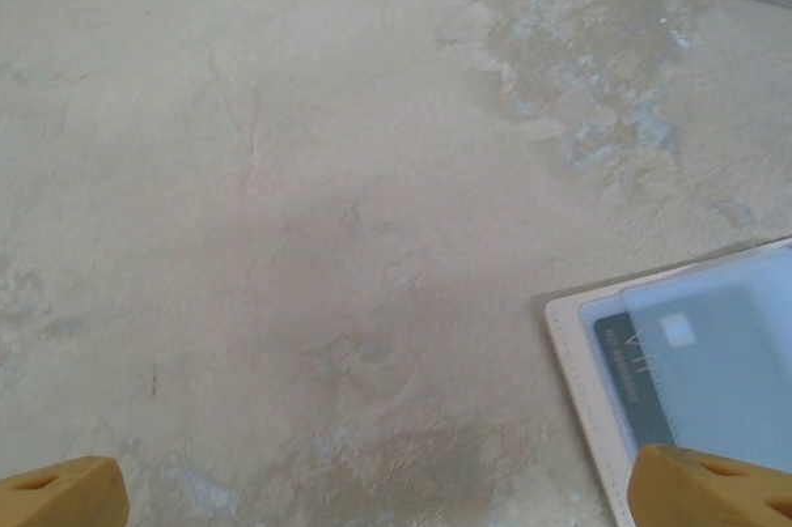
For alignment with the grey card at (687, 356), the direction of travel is right.
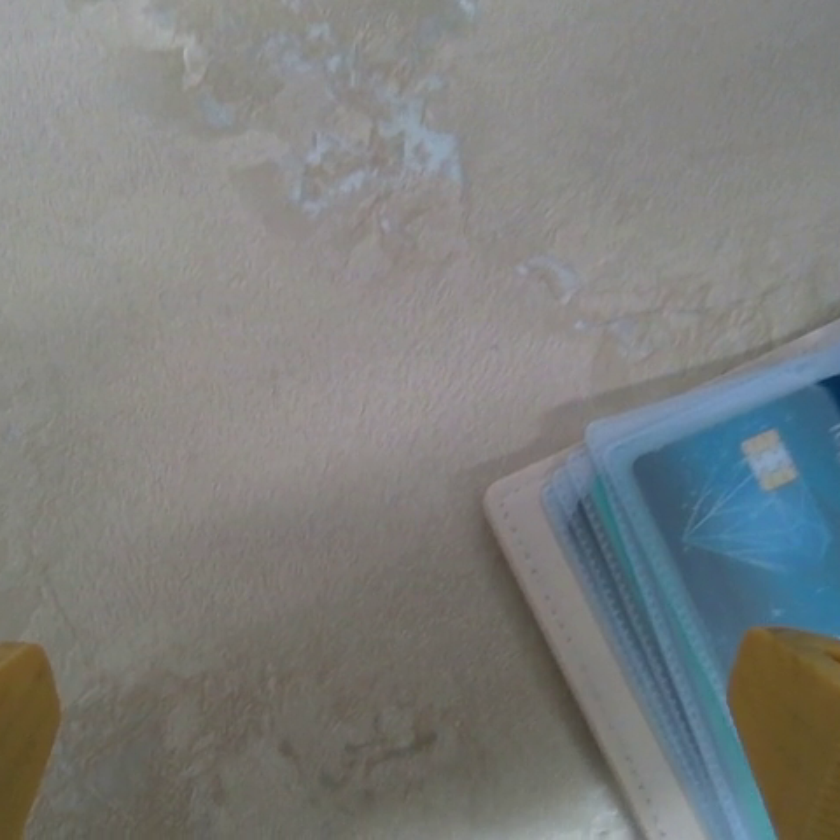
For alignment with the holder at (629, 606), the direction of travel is right.
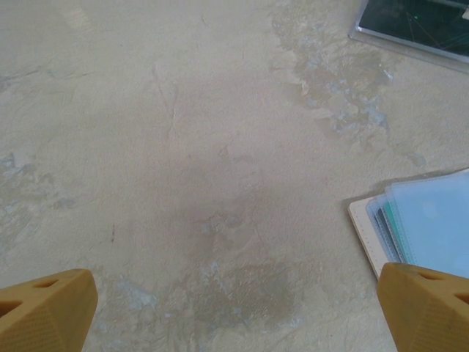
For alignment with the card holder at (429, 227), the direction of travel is right.
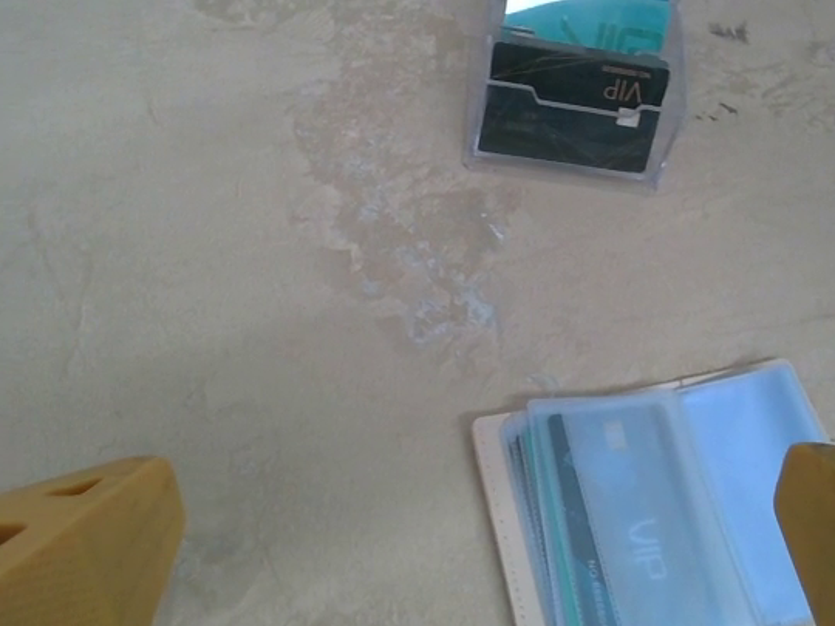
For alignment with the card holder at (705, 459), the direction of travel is right.
